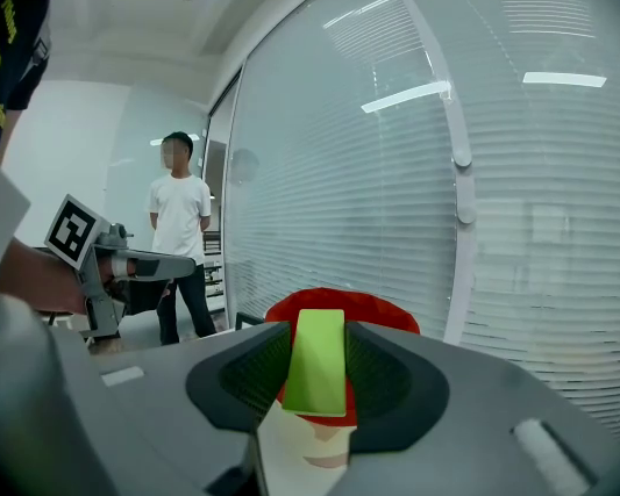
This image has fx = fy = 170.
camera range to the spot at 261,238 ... 694 millimetres
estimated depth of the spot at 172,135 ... 945 millimetres
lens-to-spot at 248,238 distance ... 774 millimetres
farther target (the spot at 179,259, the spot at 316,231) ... the spot at 316,231
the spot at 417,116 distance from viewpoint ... 264 millimetres
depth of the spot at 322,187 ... 455 millimetres
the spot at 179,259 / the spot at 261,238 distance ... 497 millimetres
